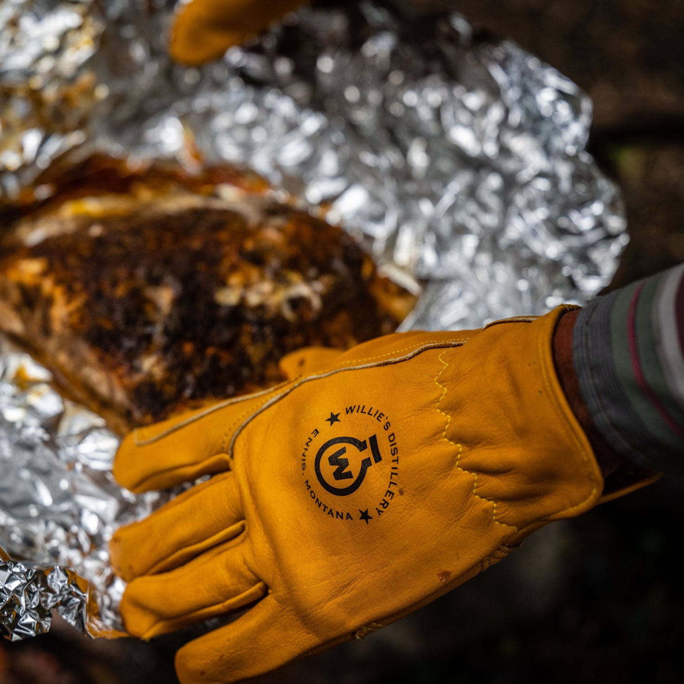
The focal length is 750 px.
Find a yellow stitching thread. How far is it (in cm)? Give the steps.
Pixel: (460, 448)
Opposite edges: (438, 356), (516, 531)
Size in the image = sqrt((516 - 438)^2 + (531 - 356)^2) = 192 px
True size: about 9.0 cm
Distance = focal length * true size / size in the image = 750 * 9.0 / 192 = 35.2 cm
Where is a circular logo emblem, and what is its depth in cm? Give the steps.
Pixel: (352, 464)
Opposite edges: (350, 520), (355, 404)
Size in the image = sqrt((355 - 350)^2 + (520 - 404)^2) = 116 px
True size: about 5.7 cm
Distance = focal length * true size / size in the image = 750 * 5.7 / 116 = 36.9 cm
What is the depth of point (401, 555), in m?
0.368
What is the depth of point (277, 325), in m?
0.507
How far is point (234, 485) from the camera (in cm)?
40.9
